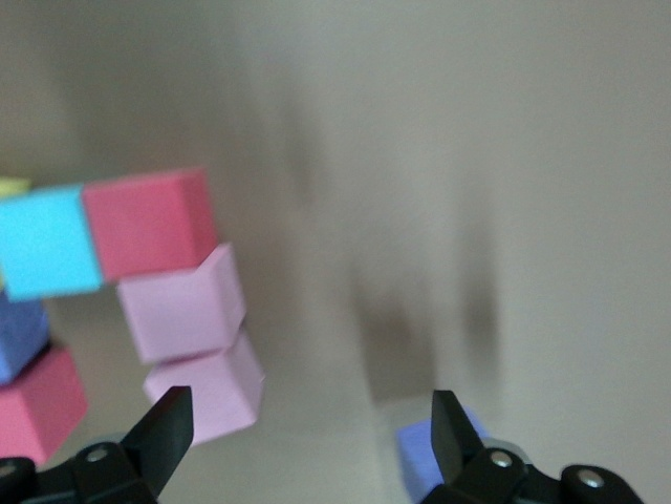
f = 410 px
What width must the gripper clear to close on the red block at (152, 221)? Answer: 0.079 m.
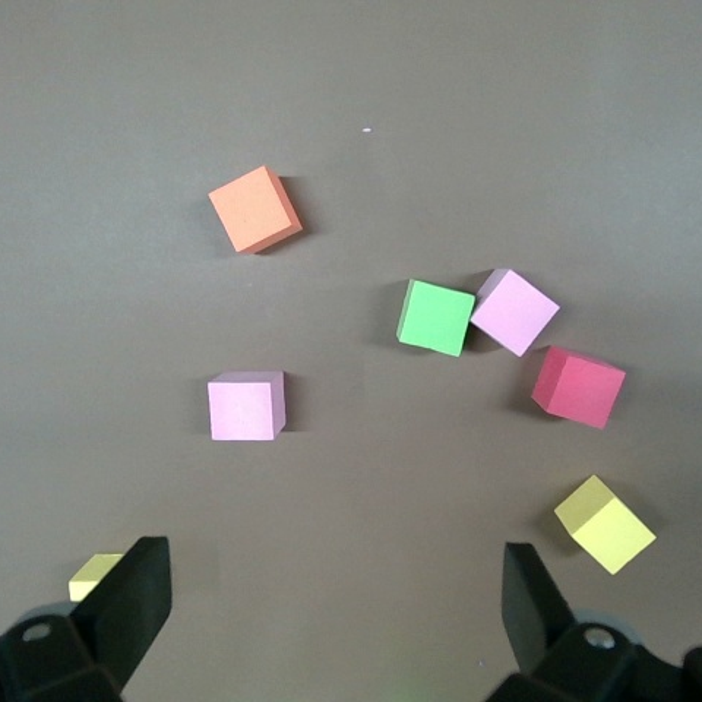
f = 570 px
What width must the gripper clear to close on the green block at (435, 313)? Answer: 0.064 m.
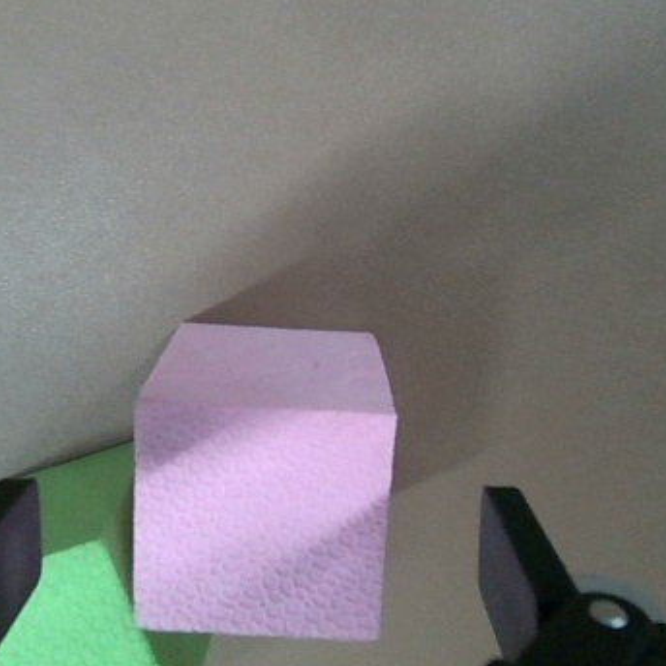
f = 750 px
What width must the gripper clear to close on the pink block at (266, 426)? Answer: 0.059 m.
